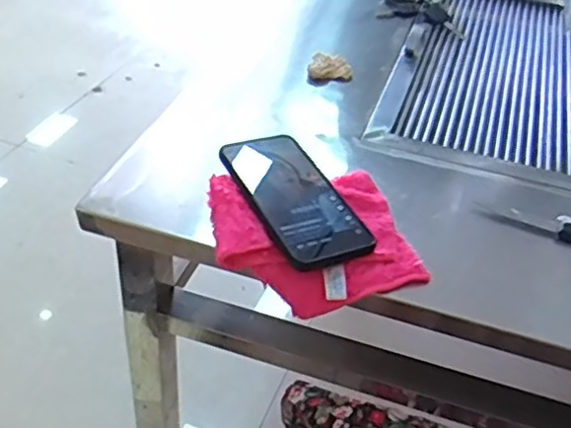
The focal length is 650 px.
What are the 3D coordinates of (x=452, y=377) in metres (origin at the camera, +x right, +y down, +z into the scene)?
(0.155, 0.151, 0.602)

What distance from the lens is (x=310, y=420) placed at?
498 millimetres

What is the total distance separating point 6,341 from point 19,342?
2.3cm

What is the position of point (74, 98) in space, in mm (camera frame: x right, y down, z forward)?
(-558, -307, 1727)

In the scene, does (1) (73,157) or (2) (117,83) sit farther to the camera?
(2) (117,83)

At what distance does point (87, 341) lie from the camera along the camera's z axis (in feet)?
3.72

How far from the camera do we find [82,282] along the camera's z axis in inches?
48.48

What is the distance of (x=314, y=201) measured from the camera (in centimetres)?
52.9

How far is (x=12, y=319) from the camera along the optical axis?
117.9cm

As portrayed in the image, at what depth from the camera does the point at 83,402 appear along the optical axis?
1034 mm

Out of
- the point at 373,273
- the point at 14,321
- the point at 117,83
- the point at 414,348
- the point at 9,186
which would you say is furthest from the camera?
the point at 117,83

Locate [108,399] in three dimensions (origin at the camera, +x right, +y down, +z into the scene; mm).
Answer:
(-279, 294, 1031)

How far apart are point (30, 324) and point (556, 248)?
93.9 cm

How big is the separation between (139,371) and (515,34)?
0.74 metres

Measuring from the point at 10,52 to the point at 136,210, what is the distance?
2.382 feet

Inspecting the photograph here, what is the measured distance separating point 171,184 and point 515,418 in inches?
43.91

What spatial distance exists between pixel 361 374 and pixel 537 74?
648 millimetres

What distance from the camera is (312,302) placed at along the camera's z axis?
0.48 metres

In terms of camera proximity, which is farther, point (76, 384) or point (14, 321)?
point (14, 321)

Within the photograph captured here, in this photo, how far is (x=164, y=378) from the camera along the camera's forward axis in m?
0.70

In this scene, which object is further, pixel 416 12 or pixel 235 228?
pixel 416 12

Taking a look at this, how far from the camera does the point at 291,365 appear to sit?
60.9 cm

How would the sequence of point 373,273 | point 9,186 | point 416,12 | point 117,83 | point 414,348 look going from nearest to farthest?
point 373,273 < point 414,348 < point 416,12 < point 9,186 < point 117,83
